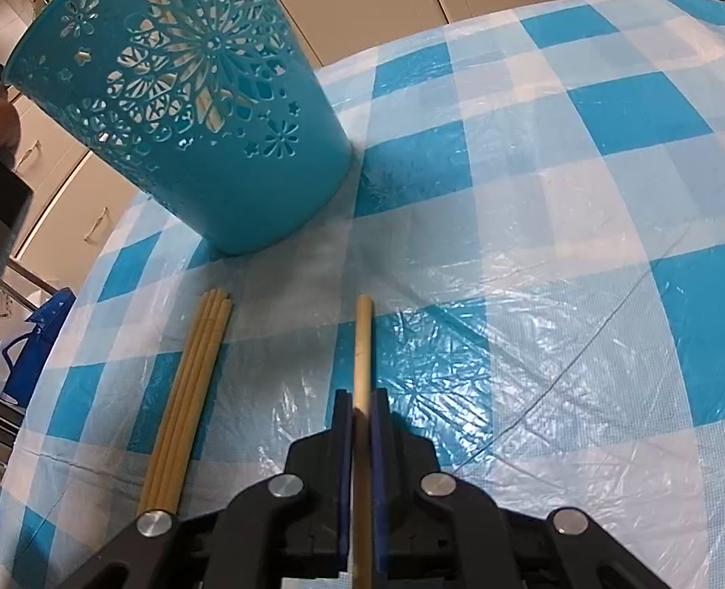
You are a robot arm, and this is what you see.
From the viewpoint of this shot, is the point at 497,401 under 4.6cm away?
no
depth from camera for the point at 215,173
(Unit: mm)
172mm.
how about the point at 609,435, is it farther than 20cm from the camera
no
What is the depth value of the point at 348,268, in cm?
17.5cm or so.
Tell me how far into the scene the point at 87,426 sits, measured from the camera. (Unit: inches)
It's roughly 8.0in from the lens.
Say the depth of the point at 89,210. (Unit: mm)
1125mm.
